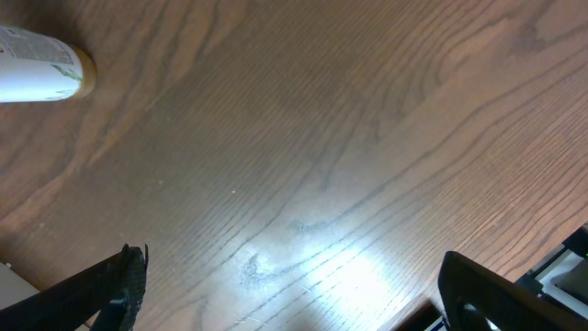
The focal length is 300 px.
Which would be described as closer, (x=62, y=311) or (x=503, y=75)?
(x=62, y=311)

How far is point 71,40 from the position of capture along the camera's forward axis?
25.9cm

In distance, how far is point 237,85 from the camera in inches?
11.20

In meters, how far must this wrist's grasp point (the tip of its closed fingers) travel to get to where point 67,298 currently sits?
0.058

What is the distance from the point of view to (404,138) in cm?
31.8

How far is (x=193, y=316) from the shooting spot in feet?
1.082

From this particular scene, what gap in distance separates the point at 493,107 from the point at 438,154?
79 millimetres

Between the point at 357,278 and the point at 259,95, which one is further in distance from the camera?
the point at 357,278

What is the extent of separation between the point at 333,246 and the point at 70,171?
0.277 m

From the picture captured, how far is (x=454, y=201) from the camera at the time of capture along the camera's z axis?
1.123ft

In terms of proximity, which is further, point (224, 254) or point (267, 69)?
point (224, 254)

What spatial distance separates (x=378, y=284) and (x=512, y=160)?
0.693ft

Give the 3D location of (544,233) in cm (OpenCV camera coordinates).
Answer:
(31.6, 8.6, 36.9)

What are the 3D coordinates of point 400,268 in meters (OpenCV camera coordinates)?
(0.129, 0.123, 0.352)

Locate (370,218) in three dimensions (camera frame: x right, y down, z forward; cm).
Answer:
(8.9, 6.0, 33.3)

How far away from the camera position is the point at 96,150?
28.0 cm

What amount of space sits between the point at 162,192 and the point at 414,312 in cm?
33.0

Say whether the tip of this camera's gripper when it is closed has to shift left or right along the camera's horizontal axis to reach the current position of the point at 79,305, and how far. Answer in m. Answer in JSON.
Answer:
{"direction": "left", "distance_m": 0.049}

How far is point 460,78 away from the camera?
0.312 meters

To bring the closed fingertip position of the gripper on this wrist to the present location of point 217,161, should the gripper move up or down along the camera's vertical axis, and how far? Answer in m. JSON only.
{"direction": "up", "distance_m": 0.038}

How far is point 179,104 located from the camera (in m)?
0.281

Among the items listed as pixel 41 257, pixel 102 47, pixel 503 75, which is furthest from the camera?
pixel 503 75

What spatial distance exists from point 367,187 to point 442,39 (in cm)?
16.9

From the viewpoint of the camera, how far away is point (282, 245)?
32.5cm

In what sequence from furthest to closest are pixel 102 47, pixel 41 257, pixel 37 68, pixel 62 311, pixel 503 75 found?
pixel 503 75
pixel 41 257
pixel 102 47
pixel 37 68
pixel 62 311

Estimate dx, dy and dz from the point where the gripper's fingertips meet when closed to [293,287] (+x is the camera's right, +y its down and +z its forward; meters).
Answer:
(0.003, 0.105, 0.244)

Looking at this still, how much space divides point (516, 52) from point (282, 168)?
27.8 centimetres
